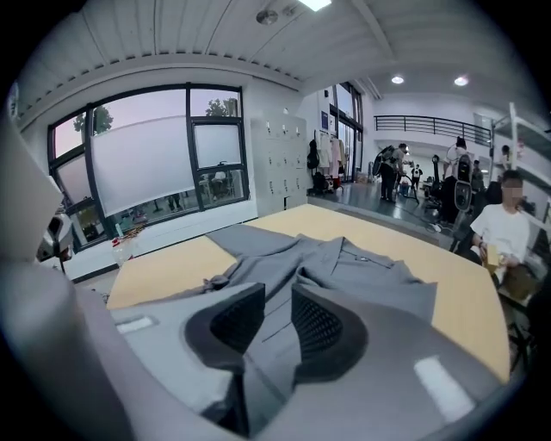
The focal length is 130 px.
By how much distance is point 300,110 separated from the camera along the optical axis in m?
2.338

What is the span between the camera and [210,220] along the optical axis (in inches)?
81.79

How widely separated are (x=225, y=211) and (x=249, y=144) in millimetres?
1302

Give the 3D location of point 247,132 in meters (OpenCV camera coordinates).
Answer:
(-0.531, -1.605, 2.061)

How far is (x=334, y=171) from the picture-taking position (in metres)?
3.036

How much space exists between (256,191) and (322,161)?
1663 mm

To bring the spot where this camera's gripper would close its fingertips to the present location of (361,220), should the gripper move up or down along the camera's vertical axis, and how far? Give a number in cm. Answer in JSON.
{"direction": "up", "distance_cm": 5.3}

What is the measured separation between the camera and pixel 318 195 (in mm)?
2971

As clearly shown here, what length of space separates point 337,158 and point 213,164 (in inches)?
107.69

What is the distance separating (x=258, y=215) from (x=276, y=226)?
6.451 ft

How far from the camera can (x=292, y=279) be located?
28.2cm

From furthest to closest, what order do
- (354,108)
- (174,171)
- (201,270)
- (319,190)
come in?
(354,108) → (319,190) → (174,171) → (201,270)

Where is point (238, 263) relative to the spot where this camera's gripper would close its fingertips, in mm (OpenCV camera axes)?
(-93, 59, 214)

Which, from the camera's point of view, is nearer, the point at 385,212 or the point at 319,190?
the point at 385,212

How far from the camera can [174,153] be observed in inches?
62.09

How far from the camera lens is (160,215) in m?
1.714

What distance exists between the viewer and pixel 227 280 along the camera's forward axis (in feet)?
0.845

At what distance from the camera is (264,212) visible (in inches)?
89.33

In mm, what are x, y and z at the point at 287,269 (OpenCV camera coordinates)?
(26, 114, 297)

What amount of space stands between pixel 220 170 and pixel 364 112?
7213 mm

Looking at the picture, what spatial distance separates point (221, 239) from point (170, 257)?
0.642ft

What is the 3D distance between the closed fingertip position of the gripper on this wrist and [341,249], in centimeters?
32.7

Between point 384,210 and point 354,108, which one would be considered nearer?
point 384,210

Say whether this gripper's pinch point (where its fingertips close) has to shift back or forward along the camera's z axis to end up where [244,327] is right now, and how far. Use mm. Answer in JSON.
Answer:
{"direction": "back", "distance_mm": 30}

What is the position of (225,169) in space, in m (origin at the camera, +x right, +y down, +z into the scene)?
(-0.914, -0.928, 2.162)

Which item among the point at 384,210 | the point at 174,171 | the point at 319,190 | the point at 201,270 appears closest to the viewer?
the point at 201,270

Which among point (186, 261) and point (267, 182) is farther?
point (267, 182)
